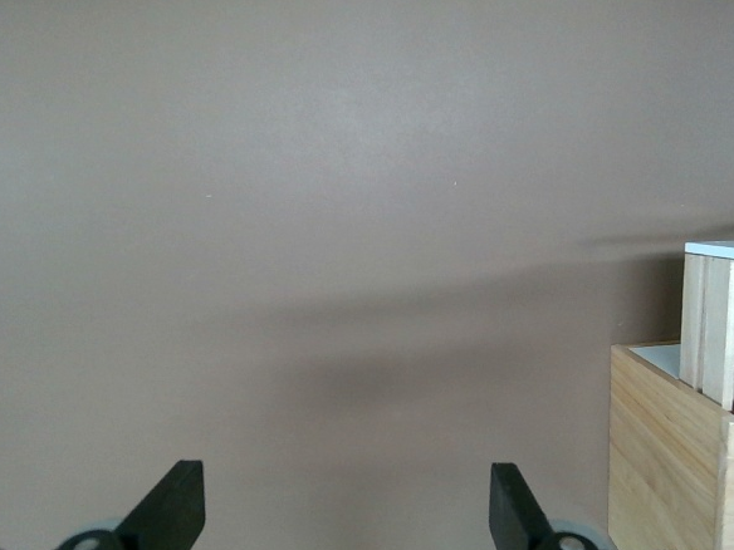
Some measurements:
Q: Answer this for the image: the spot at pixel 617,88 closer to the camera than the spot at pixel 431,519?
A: Yes.
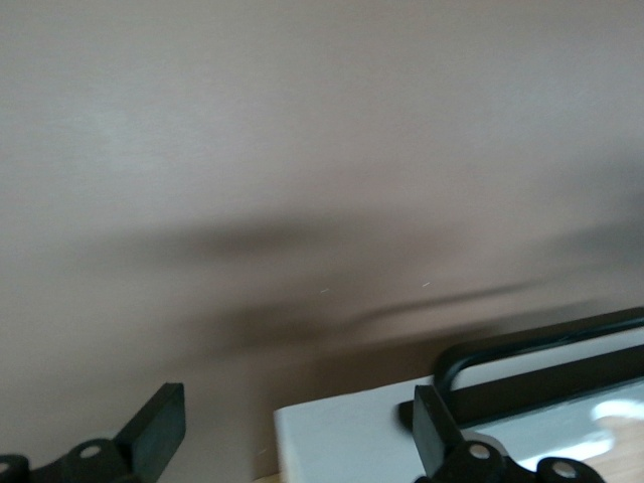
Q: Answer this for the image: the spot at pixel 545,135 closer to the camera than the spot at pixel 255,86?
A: No.
